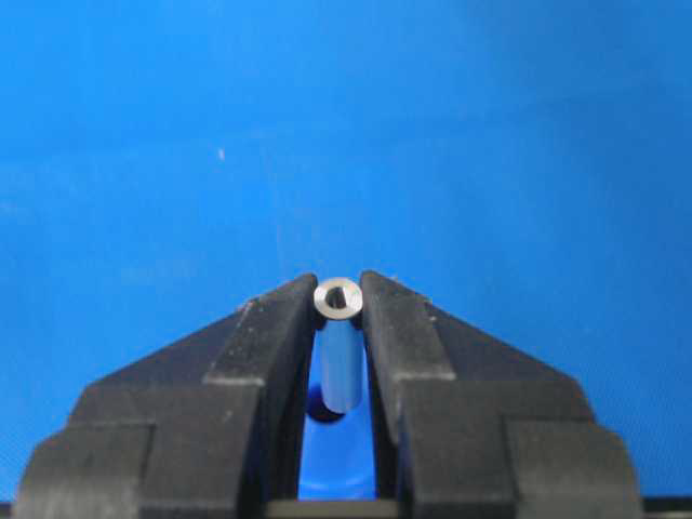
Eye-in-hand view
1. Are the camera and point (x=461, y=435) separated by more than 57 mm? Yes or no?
Yes.
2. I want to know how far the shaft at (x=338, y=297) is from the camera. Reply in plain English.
The depth at the shaft at (x=338, y=297) is 161 mm.
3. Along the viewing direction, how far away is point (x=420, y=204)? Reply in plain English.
Measured from the camera, point (x=420, y=204) is 283 mm away.
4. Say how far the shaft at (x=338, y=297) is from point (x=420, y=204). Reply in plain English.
The segment joining the shaft at (x=338, y=297) and point (x=420, y=204) has a length of 130 mm.
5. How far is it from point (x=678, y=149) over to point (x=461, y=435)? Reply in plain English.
The distance from point (x=678, y=149) to point (x=461, y=435) is 256 mm.
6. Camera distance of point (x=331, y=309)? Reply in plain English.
The distance between the lens and point (x=331, y=309) is 156 mm.
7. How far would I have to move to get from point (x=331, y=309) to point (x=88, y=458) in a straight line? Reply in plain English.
In the real scene, point (x=331, y=309) and point (x=88, y=458) are separated by 85 mm, point to point.
